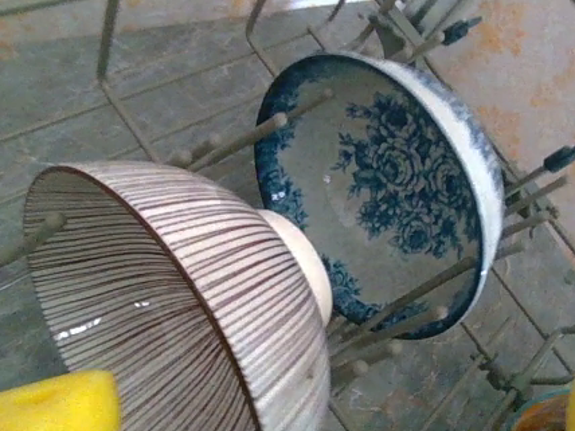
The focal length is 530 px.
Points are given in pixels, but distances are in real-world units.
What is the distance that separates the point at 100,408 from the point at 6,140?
0.211m

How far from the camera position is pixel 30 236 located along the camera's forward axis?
0.167 m

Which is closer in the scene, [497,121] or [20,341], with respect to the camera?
[20,341]

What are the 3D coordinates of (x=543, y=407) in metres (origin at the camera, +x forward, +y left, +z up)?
(0.224, -0.113, -0.085)

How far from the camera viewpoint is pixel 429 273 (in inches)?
8.99

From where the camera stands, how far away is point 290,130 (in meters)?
0.233

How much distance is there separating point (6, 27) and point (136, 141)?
8.3 centimetres

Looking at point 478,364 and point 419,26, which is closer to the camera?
point 478,364

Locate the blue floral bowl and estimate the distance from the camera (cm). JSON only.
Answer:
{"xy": [392, 191], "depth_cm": 24.2}

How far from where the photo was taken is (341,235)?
25.0 centimetres

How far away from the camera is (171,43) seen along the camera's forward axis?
327mm

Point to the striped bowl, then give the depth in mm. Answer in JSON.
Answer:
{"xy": [179, 310], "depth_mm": 197}

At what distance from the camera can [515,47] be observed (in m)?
0.429

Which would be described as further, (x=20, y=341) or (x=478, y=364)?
(x=478, y=364)

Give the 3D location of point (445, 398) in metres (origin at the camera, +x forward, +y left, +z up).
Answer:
(0.290, -0.089, -0.103)

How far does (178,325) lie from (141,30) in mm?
203

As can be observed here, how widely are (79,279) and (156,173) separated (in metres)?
0.073

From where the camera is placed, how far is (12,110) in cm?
27.1

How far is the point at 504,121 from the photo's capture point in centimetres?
46.1
